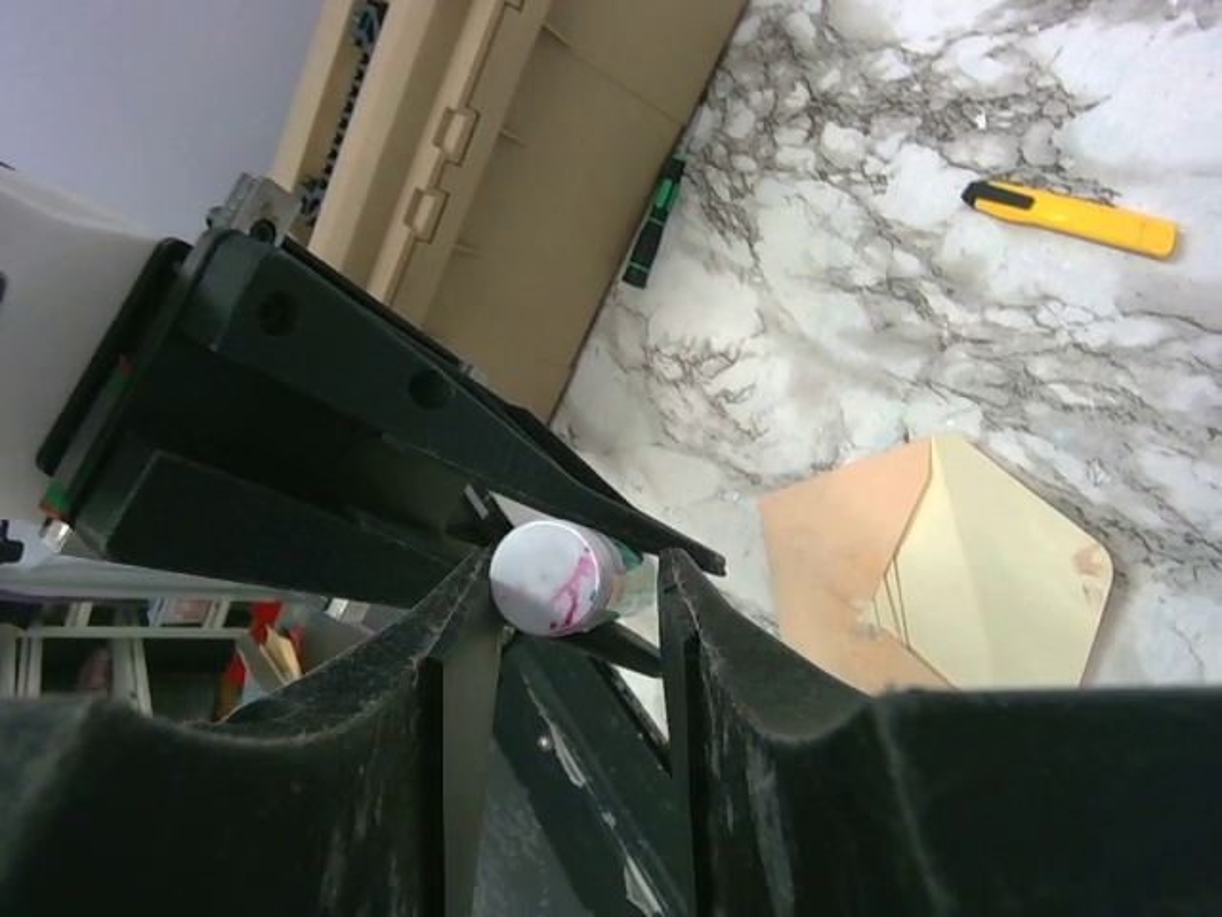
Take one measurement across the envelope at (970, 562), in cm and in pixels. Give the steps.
Real size ≈ 17.3 cm
Edge pixels: (770, 568), (1109, 558)
Size in the image = √((1109 − 770)² + (568 − 558)²) = 339 px
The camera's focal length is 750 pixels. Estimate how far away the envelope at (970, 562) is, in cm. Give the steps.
Depth = focal length × real size / size in the image = 750 × 17.3 / 339 = 38.3 cm
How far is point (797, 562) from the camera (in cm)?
42.9
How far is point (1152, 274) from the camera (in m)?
0.318
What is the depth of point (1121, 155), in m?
0.334
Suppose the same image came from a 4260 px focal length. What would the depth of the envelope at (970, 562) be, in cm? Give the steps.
Depth = focal length × real size / size in the image = 4260 × 17.3 / 339 = 217.4 cm
